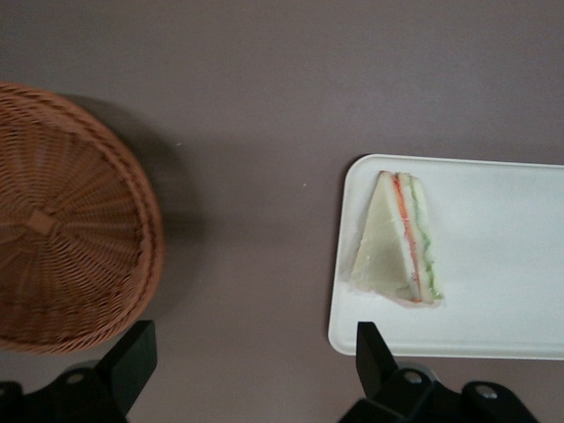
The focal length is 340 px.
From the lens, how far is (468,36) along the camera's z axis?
359 mm

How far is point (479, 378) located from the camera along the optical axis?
481 millimetres

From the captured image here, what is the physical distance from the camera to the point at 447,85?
0.372m

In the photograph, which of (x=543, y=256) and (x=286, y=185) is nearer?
(x=286, y=185)

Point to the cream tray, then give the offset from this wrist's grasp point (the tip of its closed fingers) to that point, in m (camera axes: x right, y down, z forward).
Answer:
(502, 263), offset (0.290, 0.008, 0.269)

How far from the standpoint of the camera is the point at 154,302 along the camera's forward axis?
433mm

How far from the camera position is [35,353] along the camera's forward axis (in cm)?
38.5

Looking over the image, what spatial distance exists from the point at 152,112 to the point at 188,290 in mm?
216

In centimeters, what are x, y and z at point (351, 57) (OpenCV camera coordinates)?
(7.1, -16.8, 36.2)

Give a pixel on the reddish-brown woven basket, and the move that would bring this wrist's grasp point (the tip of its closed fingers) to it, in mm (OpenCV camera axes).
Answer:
[61, 220], offset (-238, -47, 218)

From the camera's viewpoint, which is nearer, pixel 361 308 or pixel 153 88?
pixel 153 88

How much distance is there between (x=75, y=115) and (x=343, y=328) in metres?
0.386

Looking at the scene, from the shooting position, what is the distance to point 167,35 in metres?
0.349

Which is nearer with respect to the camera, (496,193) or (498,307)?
(496,193)

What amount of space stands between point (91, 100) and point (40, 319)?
26.3cm

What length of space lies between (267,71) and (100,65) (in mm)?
174

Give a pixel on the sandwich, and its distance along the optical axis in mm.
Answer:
[401, 243], 340 mm

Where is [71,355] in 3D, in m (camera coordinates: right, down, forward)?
(-0.282, 0.185, 0.451)

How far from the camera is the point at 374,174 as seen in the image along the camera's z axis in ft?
1.291

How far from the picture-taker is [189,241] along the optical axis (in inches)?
16.19
